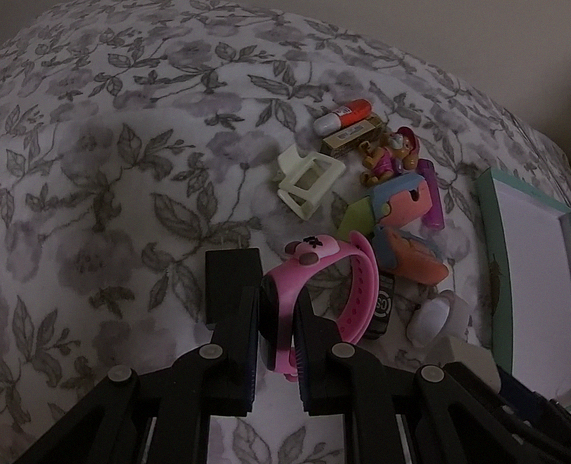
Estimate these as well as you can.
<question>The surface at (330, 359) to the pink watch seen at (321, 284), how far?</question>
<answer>They're about 14.8 centimetres apart.</answer>
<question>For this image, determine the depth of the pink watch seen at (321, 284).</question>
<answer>22.1 centimetres or so.</answer>
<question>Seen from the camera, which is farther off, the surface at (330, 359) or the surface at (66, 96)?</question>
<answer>The surface at (66, 96), by depth.</answer>
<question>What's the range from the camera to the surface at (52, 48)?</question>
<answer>About 29.5 centimetres.</answer>
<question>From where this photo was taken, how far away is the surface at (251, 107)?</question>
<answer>27.8 centimetres from the camera.</answer>
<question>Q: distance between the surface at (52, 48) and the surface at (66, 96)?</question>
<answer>roughly 18.1 centimetres</answer>
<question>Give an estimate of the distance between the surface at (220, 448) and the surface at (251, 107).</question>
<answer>30.1 centimetres</answer>
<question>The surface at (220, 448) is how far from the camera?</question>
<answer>It's roughly 15.8 centimetres from the lens.</answer>
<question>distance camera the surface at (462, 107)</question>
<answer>Approximately 36.4 centimetres.</answer>
